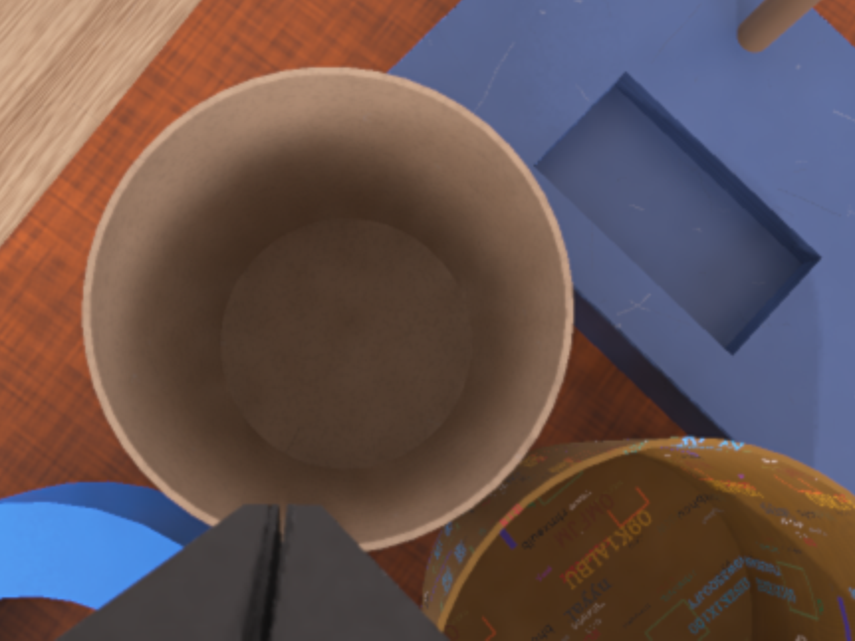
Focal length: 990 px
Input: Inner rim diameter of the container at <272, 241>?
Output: 7.0 cm
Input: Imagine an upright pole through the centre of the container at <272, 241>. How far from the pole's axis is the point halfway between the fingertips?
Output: 3.2 cm
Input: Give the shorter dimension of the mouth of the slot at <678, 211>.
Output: 3.3 cm
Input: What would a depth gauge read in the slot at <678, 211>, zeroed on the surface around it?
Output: 1.1 cm
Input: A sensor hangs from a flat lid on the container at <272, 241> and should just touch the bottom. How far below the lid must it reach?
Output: 10.6 cm
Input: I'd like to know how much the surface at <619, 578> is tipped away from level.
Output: 0 deg
